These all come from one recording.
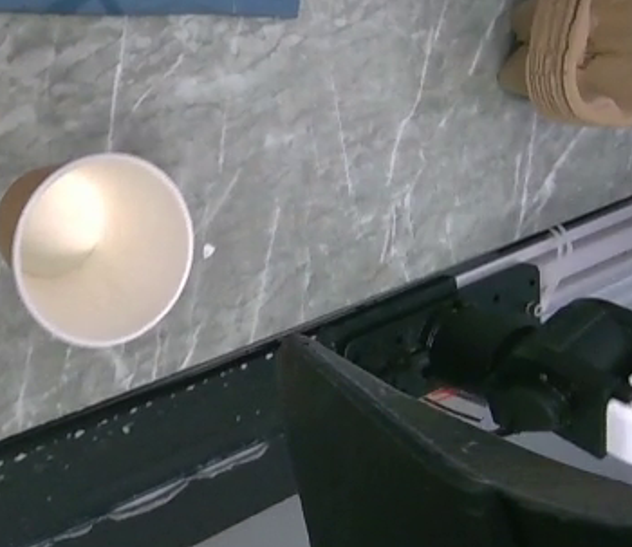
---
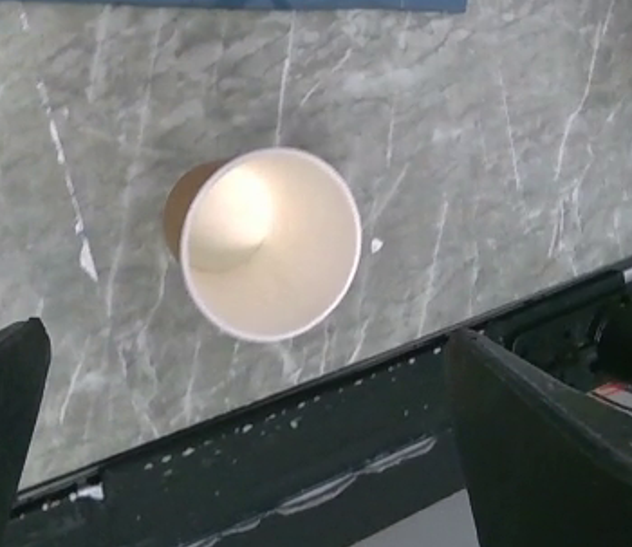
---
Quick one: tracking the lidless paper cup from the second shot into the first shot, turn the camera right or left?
Left
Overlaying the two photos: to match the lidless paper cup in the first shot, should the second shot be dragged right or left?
Left
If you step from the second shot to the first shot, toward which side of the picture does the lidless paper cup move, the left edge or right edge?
Left edge
